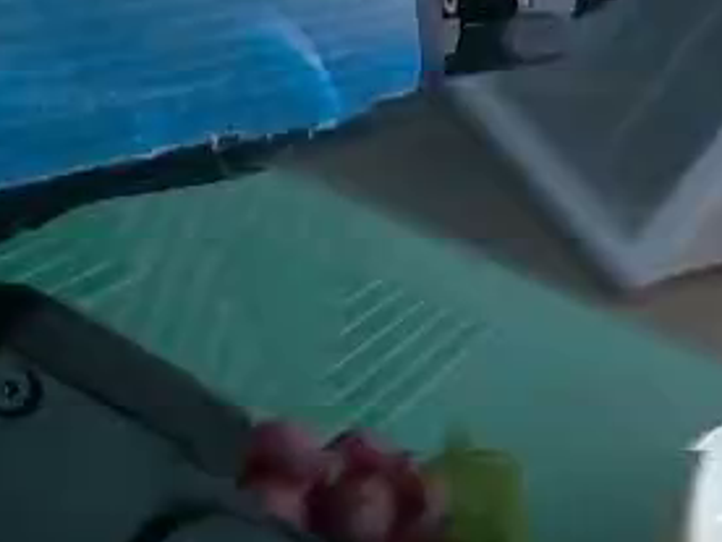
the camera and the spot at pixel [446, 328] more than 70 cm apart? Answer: No.
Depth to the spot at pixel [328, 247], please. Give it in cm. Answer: It's 39.2 cm away.
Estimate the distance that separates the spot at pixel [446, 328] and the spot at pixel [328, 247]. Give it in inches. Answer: About 2.1 in.
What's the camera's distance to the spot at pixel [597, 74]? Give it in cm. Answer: That's 176.5 cm.
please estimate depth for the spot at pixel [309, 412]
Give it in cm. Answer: Somewhere near 32.4 cm.
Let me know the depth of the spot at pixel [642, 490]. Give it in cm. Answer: 36.8 cm from the camera.
